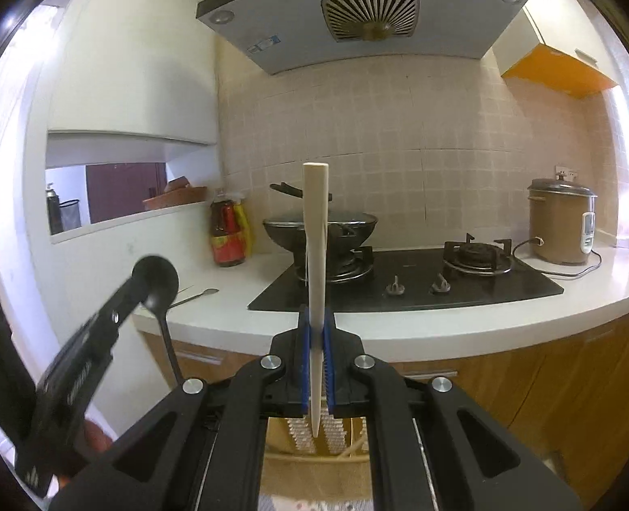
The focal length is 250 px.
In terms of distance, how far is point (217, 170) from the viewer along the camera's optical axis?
95.9 cm

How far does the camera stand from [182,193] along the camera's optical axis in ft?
2.75

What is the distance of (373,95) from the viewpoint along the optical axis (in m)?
0.77

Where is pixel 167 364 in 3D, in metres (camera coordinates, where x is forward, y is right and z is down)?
(0.565, -0.413, 0.307)

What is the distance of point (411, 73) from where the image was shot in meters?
0.70

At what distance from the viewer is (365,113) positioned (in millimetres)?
798

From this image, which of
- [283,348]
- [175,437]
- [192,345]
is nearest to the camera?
[175,437]

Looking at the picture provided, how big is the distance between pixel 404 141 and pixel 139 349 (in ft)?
3.57

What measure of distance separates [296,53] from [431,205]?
0.76 m

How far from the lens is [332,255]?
24.82 inches

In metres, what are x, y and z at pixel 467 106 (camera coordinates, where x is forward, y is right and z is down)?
(0.683, 0.577, -0.559)

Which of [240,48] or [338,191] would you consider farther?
[338,191]

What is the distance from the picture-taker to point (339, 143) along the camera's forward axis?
0.85 m

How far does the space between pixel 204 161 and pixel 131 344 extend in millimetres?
791

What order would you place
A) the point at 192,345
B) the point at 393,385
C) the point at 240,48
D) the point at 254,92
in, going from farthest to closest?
the point at 254,92, the point at 240,48, the point at 192,345, the point at 393,385

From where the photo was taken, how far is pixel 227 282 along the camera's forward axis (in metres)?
0.71

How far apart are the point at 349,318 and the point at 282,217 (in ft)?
0.98

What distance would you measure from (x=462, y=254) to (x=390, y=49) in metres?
0.79

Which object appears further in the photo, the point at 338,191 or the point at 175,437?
the point at 338,191

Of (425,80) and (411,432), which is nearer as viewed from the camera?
(411,432)

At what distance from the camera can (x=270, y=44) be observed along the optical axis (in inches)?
23.71

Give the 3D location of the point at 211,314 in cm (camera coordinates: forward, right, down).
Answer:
(50.8, -22.7, 13.1)

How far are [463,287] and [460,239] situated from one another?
449 millimetres
